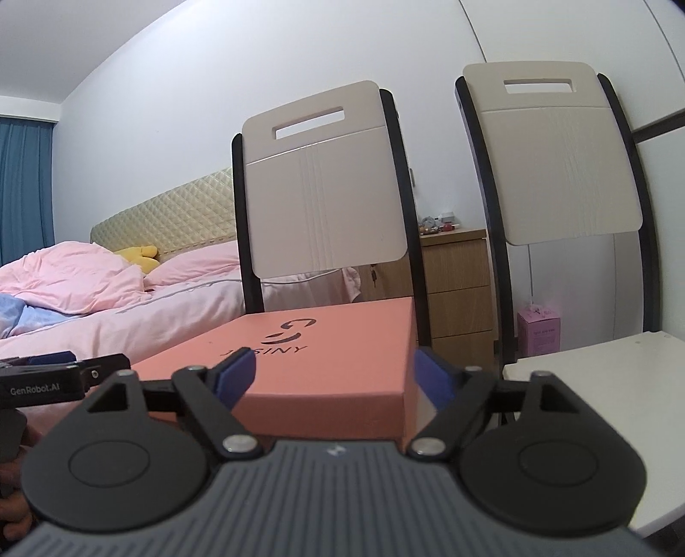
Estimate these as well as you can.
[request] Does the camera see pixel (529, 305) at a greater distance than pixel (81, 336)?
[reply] yes
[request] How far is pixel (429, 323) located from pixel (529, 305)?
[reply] 88.8 centimetres
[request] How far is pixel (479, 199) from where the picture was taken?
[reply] 122.1 centimetres
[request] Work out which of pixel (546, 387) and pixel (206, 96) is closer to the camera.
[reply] pixel (546, 387)
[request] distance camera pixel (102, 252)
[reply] 101.3 centimetres
